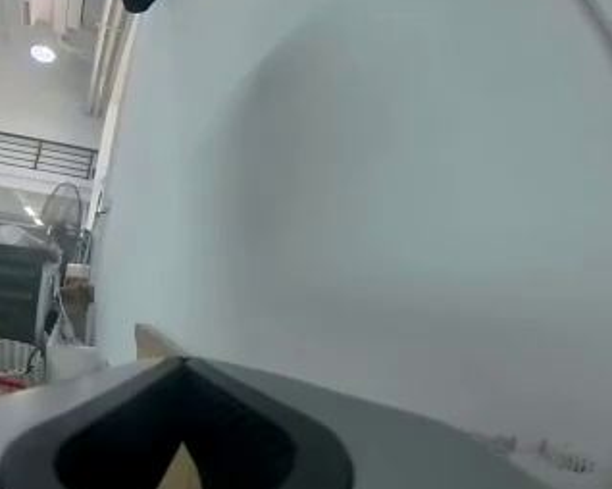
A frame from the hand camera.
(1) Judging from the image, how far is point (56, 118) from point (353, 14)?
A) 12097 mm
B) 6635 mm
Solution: B)
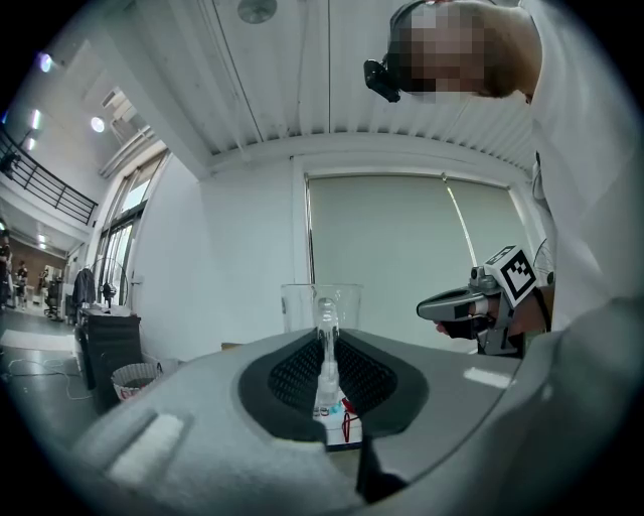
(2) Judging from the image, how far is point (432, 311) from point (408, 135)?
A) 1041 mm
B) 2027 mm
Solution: B)
